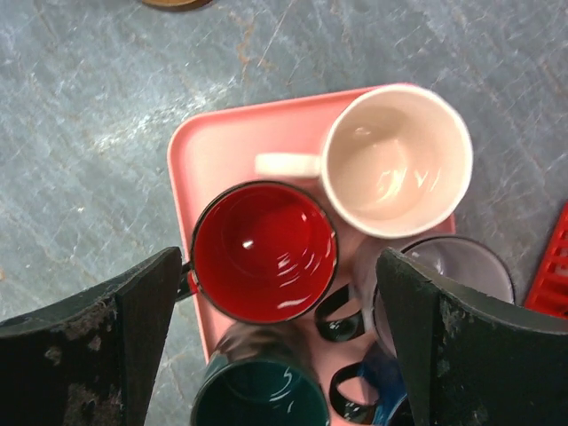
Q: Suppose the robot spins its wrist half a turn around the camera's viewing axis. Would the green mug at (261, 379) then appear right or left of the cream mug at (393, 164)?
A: right
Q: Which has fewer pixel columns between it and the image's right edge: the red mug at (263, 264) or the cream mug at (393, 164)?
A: the cream mug
